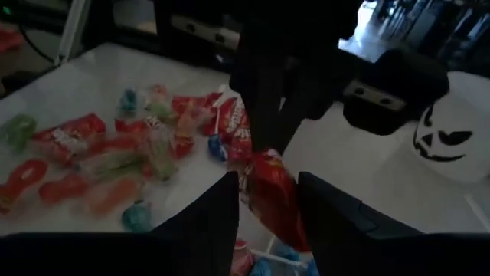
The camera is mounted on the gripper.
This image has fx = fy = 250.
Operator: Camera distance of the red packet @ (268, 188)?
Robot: 4.0 inches
